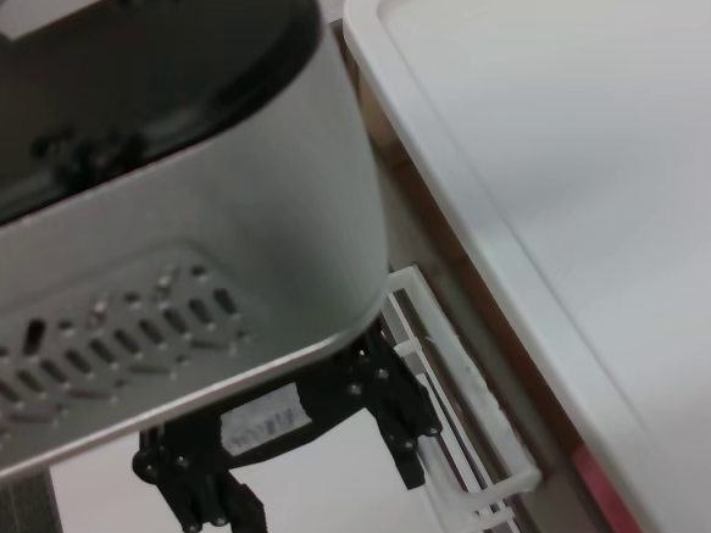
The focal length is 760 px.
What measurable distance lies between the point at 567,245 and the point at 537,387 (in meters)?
0.052

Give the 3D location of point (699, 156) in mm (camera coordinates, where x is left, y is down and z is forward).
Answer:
(-124, -40, 281)

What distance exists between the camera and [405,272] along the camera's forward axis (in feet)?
1.113

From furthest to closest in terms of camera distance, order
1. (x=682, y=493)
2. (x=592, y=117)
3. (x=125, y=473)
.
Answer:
(x=125, y=473) → (x=592, y=117) → (x=682, y=493)

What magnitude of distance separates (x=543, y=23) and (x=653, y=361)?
0.470 ft

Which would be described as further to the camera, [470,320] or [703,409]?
[470,320]

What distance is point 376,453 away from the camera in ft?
1.680

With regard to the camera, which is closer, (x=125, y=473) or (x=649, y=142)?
(x=649, y=142)

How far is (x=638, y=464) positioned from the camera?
0.233m

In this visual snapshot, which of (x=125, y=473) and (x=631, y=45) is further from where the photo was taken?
(x=125, y=473)

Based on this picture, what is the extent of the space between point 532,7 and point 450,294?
0.122 metres

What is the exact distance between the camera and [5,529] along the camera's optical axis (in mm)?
1209

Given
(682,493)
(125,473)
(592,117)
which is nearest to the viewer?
(682,493)

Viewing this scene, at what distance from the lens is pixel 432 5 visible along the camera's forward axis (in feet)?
1.031

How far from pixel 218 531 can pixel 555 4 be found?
378 millimetres

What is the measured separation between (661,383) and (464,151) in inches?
4.07

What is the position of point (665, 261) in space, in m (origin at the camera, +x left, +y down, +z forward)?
(-0.105, -0.002, 0.264)

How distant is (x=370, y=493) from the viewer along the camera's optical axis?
1.657ft

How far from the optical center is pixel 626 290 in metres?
0.258

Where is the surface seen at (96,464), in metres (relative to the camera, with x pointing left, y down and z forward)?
(0.178, 0.136, 0.519)

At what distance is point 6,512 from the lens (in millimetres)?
1217

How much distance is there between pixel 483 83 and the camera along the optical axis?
0.296 metres

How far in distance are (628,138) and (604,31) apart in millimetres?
51
